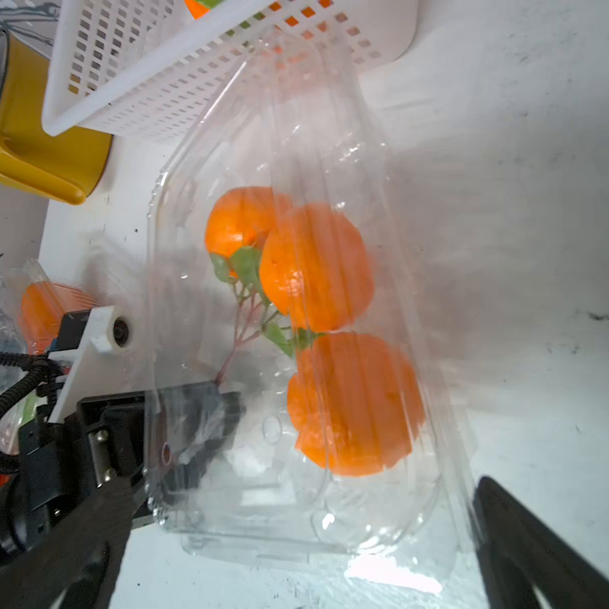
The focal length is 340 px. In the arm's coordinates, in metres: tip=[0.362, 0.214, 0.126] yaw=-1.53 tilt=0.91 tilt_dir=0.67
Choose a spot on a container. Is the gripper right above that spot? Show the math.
Container: pixel (141, 64)
Where the gripper would land: (428, 445)
Offset right in the image ≈ -0.116 m
Offset up in the image ≈ 0.202 m
Image right, in the arm's axes = (cos(yaw), sin(yaw)) = (cos(-1.53), sin(-1.53)) = (0.041, -0.999)
Image up, in the arm's axes = (-sin(yaw), cos(yaw)) = (0.999, 0.041)
Move = offset right × image right + offset up × image up = -0.116 × (0.041, -0.999) + 0.202 × (0.999, 0.041) = (0.197, 0.124) m
New position = tip + move = (0.362, 0.214) + (0.197, 0.124) = (0.559, 0.338) m
Length of the move = √(0.197² + 0.124²) = 0.233 m
Lined up (within 0.02 m)? 0.233 ≥ 0.02, so no
